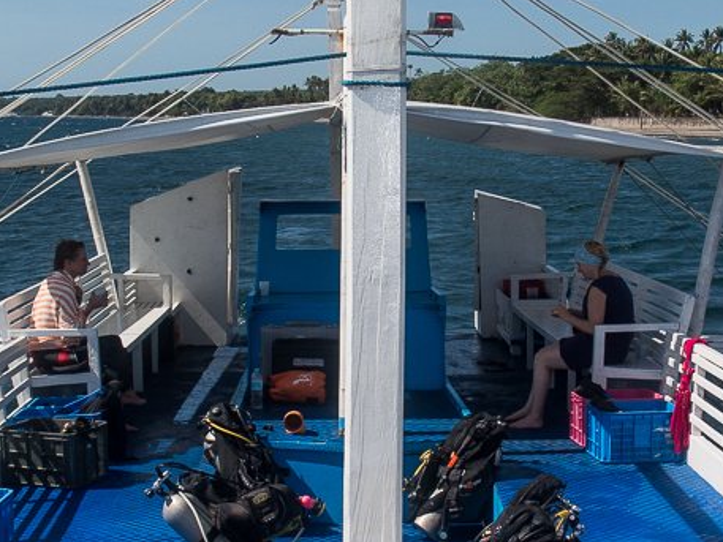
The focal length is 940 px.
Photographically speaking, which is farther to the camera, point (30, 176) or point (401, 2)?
point (30, 176)

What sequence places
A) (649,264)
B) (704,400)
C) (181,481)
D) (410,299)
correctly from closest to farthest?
(181,481), (704,400), (410,299), (649,264)

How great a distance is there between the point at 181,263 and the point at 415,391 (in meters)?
4.42

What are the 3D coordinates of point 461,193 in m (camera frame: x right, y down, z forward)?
(6.43, -5.00, 61.07)

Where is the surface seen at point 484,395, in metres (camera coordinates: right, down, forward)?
(1.32, 1.34, 10.14)

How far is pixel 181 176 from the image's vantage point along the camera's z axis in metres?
73.1

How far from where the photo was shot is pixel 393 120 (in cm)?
253

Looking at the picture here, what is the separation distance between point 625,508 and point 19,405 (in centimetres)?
501

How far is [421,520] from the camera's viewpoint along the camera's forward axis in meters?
6.53

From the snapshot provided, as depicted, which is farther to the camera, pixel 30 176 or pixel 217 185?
pixel 30 176

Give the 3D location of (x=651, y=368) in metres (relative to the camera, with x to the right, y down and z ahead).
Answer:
(2.69, 0.91, 8.79)

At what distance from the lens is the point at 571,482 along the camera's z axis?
7.17m

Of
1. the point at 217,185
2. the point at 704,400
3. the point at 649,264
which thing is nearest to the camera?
the point at 704,400

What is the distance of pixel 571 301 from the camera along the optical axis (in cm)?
1143

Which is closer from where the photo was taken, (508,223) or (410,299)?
(410,299)

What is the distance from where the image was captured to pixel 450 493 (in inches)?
260

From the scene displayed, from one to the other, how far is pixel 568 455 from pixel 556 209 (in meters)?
44.8

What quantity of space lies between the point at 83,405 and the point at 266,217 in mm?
2927

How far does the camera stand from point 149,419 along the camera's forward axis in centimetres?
913

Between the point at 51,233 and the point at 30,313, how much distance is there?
122 feet

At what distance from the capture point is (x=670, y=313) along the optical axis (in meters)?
9.70

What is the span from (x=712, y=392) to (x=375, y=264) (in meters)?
5.52

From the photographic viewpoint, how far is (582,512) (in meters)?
6.61
